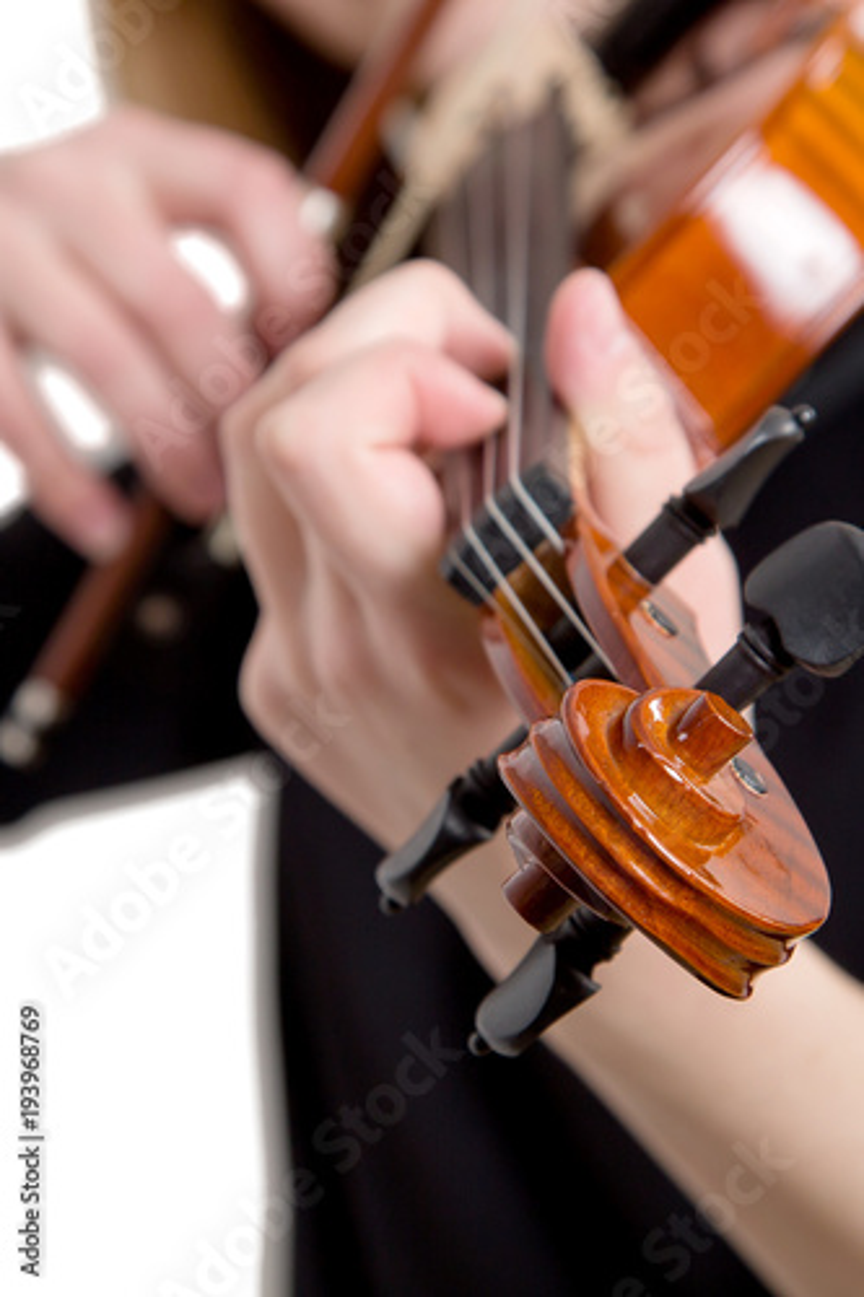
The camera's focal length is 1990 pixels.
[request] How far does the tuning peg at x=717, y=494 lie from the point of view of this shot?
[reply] The distance from the camera to the tuning peg at x=717, y=494 is 30 centimetres.
